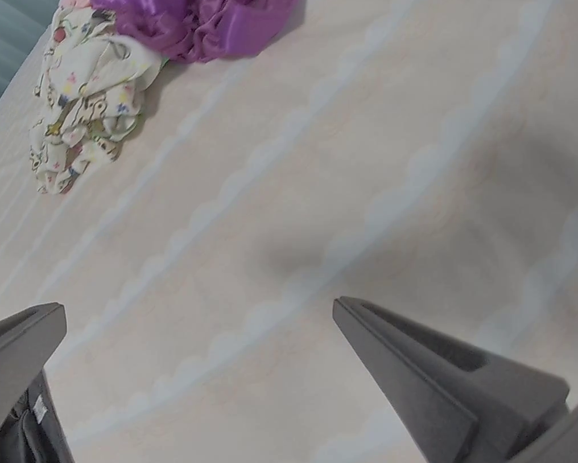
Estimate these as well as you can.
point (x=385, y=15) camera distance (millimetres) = 169
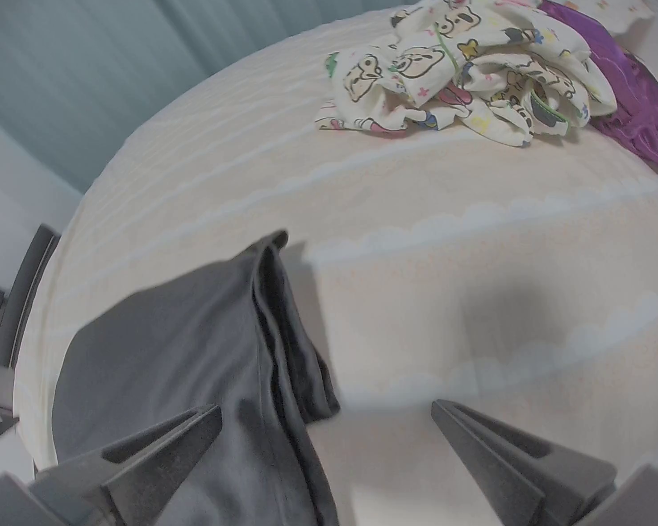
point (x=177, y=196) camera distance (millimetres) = 242
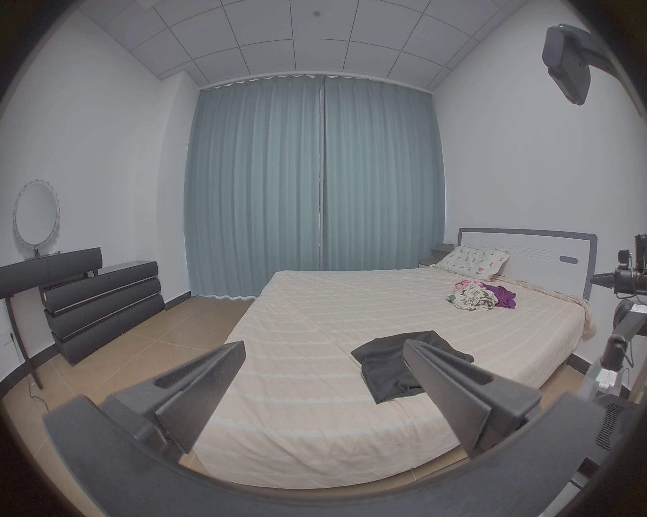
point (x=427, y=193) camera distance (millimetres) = 1941
